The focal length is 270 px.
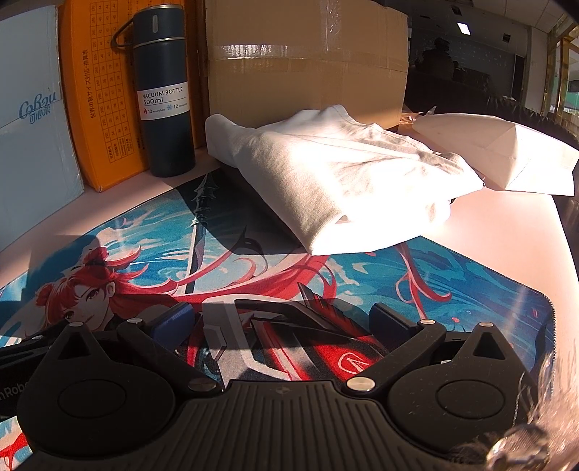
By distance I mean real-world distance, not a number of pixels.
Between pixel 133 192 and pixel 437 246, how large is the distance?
0.33 meters

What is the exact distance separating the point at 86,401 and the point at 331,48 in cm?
49.2

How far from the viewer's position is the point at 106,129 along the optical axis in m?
0.27

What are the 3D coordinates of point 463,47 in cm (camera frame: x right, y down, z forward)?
(430.1, -454.2, 398.2)

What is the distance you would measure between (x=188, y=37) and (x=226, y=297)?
37.0 cm

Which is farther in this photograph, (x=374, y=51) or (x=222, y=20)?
(x=374, y=51)

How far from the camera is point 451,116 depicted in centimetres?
40.8

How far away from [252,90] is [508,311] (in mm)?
401

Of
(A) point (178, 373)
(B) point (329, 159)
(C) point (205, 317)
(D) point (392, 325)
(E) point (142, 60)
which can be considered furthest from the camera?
(E) point (142, 60)

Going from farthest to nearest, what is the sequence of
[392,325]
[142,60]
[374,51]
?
1. [374,51]
2. [142,60]
3. [392,325]

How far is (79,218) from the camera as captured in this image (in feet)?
0.81

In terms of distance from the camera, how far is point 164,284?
0.17 m

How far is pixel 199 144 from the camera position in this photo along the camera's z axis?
0.40 metres

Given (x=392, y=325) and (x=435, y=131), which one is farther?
(x=435, y=131)

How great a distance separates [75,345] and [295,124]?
0.32m

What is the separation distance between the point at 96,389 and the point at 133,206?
258mm

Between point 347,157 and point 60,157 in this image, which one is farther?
point 60,157

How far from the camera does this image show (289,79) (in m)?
0.36

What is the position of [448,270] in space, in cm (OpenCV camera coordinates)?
(13.2, 2.3, 18.1)

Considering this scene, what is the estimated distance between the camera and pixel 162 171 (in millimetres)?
318

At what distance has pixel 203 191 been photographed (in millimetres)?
280

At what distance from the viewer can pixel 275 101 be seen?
1.236 ft

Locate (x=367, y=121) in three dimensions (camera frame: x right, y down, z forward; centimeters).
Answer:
(17.2, -23.5, 47.9)
